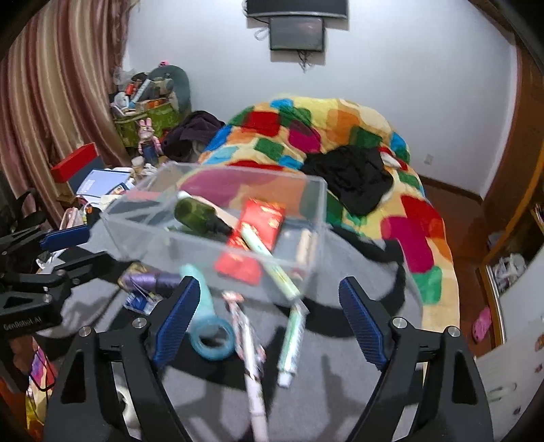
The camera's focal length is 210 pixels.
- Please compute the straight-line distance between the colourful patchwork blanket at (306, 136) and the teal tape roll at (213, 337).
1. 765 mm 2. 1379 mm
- 1
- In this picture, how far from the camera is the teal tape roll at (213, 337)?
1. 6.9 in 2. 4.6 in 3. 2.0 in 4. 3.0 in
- 1
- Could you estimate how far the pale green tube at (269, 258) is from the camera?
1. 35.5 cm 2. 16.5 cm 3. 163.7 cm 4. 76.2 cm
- 2
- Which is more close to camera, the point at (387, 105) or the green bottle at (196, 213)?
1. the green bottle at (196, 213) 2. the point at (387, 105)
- 1
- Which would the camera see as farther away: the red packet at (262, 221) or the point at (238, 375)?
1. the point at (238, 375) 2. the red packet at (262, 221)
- 2
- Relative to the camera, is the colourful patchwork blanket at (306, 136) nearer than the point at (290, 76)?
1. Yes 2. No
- 1
